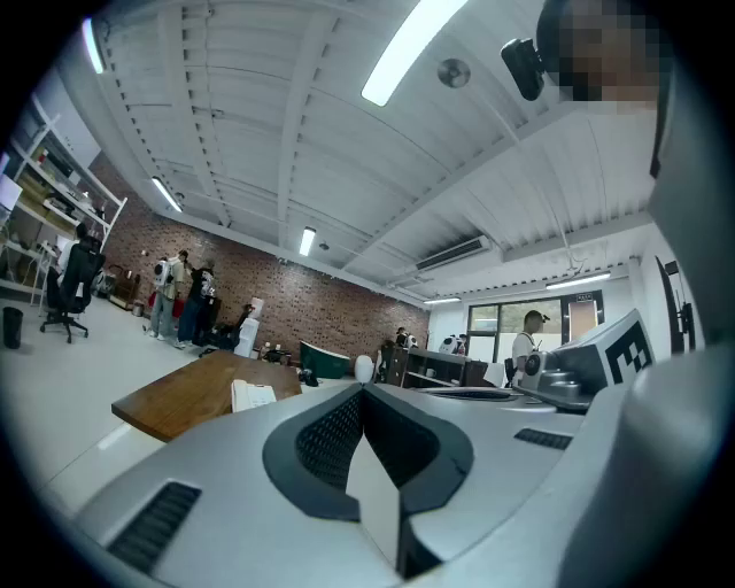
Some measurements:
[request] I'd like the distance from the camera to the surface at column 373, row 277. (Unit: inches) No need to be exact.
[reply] Around 190 inches.
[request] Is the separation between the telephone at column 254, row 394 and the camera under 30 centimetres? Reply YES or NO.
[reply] NO
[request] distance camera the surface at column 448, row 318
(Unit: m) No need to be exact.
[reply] 5.17 metres from the camera.
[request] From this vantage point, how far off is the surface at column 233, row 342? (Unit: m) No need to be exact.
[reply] Close to 2.49 metres.
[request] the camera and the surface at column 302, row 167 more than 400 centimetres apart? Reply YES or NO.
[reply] NO
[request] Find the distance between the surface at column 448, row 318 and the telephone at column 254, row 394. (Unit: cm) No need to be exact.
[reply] It's about 555 centimetres.
